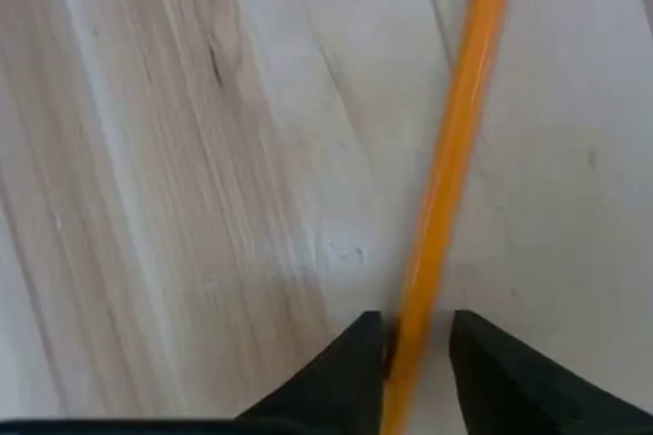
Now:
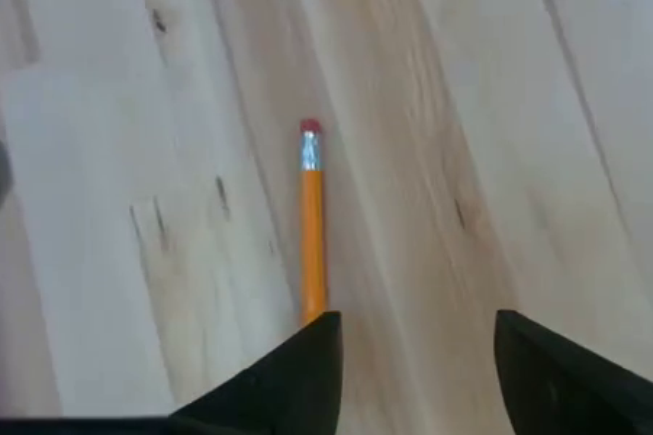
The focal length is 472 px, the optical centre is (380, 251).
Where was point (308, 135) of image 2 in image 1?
out of view
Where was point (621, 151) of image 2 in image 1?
out of view
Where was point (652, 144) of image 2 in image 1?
out of view
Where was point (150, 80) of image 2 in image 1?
out of view
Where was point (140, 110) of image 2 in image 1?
out of view
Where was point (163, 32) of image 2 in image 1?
out of view
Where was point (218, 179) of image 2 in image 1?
out of view
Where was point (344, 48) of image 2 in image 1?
out of view
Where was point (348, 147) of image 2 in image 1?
out of view
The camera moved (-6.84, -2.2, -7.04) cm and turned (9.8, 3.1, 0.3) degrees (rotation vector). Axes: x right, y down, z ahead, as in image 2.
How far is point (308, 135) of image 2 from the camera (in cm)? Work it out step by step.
In image 1: out of view, so can't triangulate
Depth ≈ 17.6 cm
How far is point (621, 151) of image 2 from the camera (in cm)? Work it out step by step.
In image 1: out of view, so can't triangulate
Depth ≈ 16.7 cm
